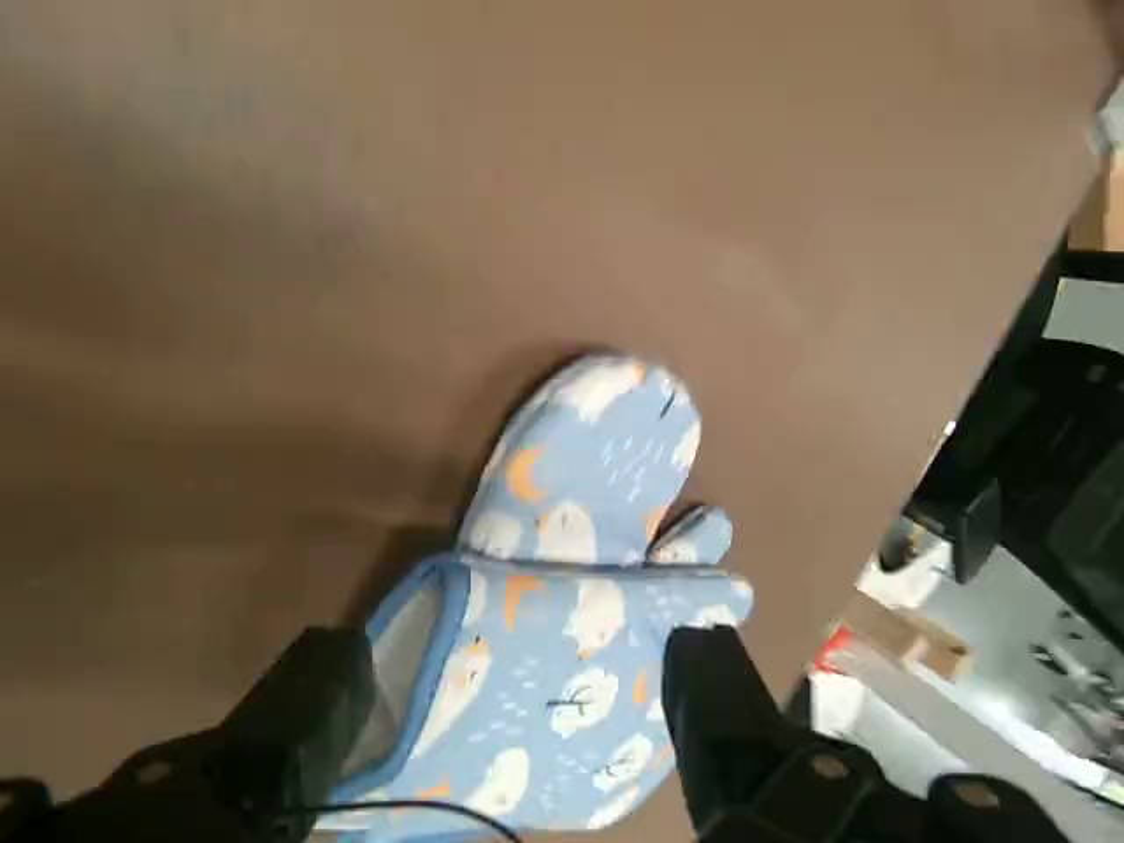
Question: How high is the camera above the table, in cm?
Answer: 22.6 cm

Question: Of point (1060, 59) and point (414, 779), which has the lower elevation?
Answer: point (1060, 59)

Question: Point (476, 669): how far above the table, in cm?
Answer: 4.3 cm

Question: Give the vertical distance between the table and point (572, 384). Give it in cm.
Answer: 2.0 cm

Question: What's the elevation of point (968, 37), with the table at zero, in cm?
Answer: 0.0 cm

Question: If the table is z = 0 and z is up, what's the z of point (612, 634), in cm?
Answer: 3.9 cm

